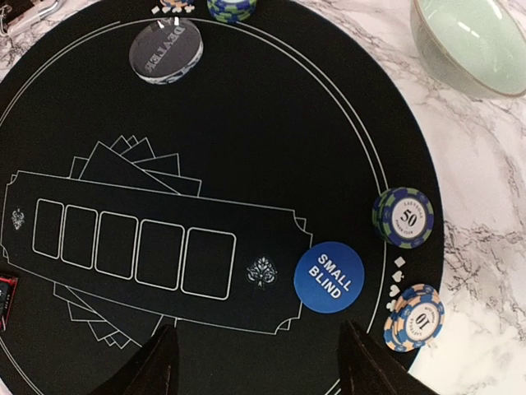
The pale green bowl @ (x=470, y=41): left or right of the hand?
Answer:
Right, that's it.
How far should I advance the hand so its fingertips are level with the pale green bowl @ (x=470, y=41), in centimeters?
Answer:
14.8 centimeters ahead.
